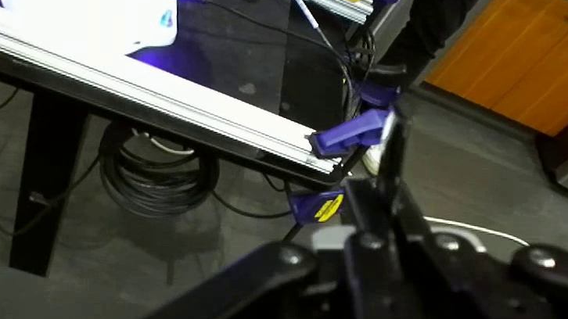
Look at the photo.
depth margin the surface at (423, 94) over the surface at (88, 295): 2101 millimeters.
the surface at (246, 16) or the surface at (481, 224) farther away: The surface at (481, 224).
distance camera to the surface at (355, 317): 95 millimeters.
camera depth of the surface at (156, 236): 1477 millimeters.
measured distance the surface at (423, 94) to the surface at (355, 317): 2412 millimeters.
